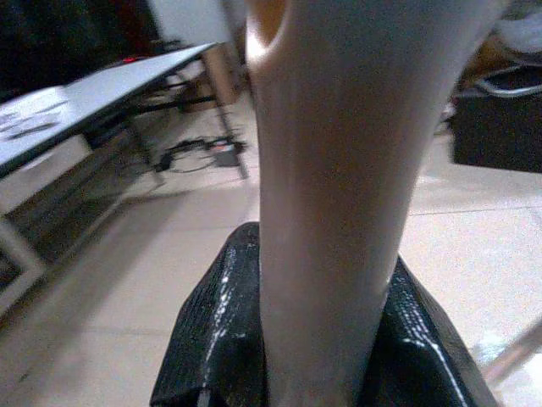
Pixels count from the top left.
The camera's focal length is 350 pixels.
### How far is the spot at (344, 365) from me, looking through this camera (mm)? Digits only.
57

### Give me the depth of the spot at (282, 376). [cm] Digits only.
6

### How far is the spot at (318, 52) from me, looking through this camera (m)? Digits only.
0.05

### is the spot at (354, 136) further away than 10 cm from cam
No

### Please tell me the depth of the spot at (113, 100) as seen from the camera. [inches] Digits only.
34

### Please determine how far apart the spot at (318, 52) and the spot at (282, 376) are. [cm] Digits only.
5

